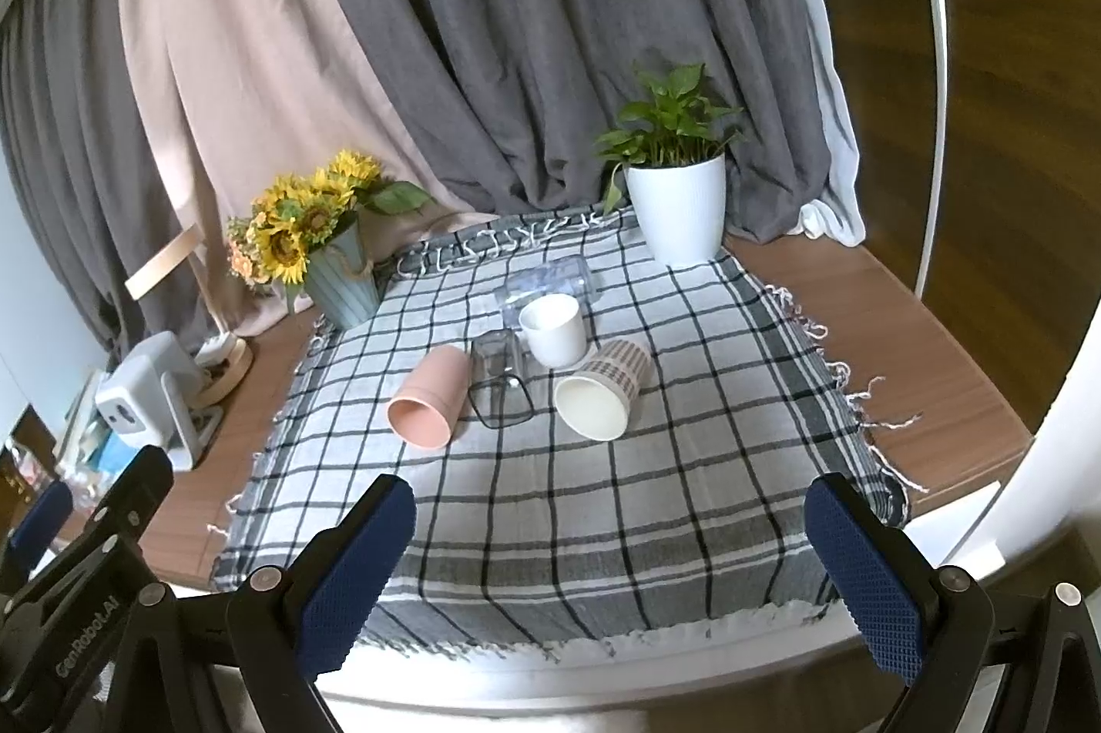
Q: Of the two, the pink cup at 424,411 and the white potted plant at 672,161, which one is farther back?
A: The white potted plant.
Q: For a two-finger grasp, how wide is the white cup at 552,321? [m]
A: 0.064 meters.
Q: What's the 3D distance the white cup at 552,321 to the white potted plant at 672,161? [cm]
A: 27.4 centimeters.
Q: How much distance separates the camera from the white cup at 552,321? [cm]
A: 52.2 centimeters.
